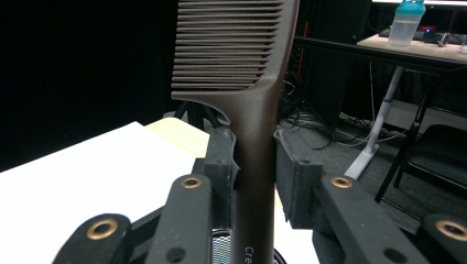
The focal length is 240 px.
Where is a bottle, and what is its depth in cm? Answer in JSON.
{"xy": [403, 22], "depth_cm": 86.3}
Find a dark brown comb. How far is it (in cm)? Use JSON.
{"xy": [242, 72], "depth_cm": 10.0}
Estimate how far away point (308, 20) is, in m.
1.476
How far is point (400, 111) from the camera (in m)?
1.280
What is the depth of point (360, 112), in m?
1.699
